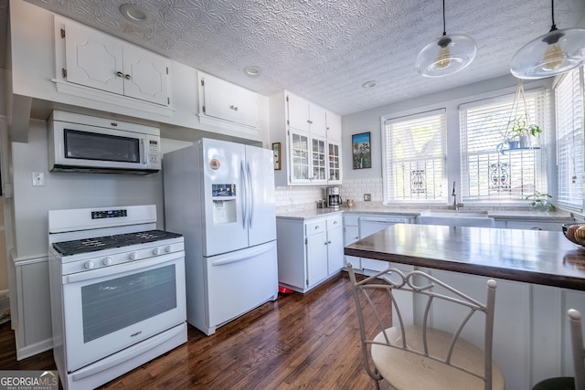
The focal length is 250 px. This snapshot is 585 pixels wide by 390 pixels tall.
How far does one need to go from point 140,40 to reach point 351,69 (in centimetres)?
190

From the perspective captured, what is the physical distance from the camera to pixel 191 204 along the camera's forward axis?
2.15 m

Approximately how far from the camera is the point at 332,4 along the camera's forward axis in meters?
1.62

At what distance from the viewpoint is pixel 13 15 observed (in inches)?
56.4

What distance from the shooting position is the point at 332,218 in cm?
328

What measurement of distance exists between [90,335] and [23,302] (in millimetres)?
880

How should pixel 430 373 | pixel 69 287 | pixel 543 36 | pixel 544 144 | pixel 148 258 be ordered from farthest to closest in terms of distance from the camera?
1. pixel 544 144
2. pixel 148 258
3. pixel 69 287
4. pixel 543 36
5. pixel 430 373

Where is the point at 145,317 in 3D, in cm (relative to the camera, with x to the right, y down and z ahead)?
(-104, 87, 175)

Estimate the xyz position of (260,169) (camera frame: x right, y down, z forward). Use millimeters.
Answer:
(-333, -263, 2527)

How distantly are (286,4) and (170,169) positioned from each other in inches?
66.8

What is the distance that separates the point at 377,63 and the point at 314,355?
2.63 meters

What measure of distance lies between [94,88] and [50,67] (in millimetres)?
227

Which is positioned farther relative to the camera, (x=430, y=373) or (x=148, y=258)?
(x=148, y=258)

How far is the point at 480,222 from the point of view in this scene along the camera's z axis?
2.40 metres

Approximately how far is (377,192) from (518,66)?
266cm

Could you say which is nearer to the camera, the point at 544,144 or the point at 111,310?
the point at 111,310

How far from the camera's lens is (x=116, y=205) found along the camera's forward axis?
7.30ft

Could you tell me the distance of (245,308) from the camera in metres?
2.35

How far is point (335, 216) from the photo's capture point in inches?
131

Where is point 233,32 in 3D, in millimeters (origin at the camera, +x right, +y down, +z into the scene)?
(-445, -1229, 1859)

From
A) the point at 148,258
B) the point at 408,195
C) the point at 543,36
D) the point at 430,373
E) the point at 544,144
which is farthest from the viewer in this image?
the point at 408,195

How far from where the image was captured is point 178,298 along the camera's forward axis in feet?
6.35
